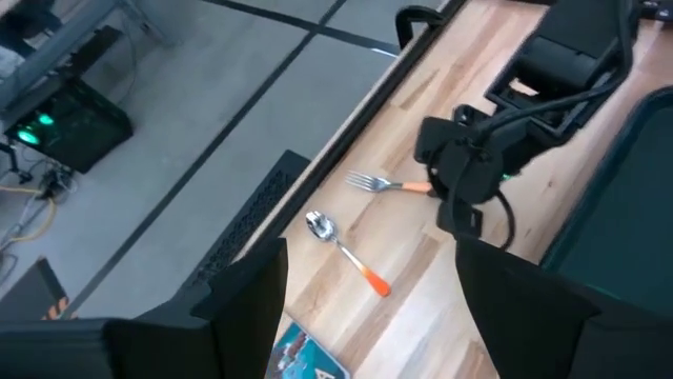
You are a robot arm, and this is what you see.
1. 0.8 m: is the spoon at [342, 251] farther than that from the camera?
no
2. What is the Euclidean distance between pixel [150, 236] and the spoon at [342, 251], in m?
Around 1.7 m.
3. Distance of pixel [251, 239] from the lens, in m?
That's 0.6 m.
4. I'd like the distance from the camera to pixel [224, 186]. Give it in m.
Close to 1.9 m.
